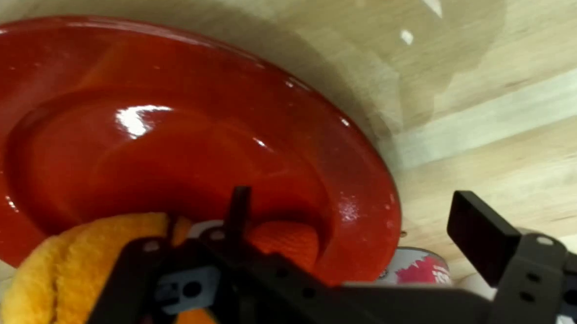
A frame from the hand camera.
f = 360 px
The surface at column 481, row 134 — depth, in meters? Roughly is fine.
0.17 m

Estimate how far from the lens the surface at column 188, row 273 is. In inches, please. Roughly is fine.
4 in

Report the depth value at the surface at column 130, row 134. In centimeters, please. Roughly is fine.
17 cm

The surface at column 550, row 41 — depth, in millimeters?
137 mm

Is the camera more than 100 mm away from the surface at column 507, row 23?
yes

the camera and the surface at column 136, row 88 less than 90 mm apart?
no

